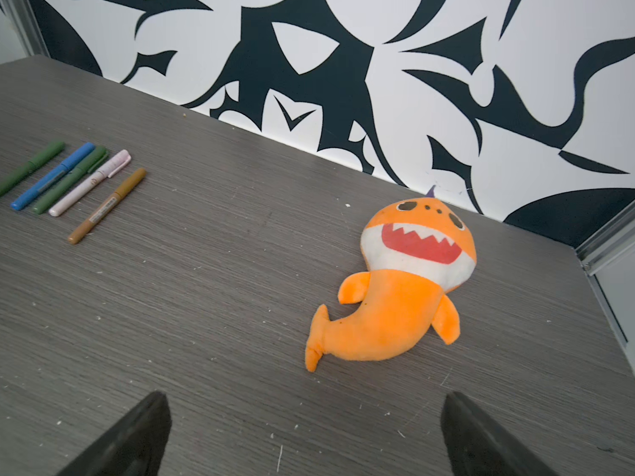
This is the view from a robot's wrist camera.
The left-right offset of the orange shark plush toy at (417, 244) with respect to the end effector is 11.7 cm to the right.
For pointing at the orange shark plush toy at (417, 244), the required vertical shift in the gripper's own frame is down.
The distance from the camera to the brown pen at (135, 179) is 39.7 cm.
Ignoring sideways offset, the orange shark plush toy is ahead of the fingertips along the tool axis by 19.9 cm.
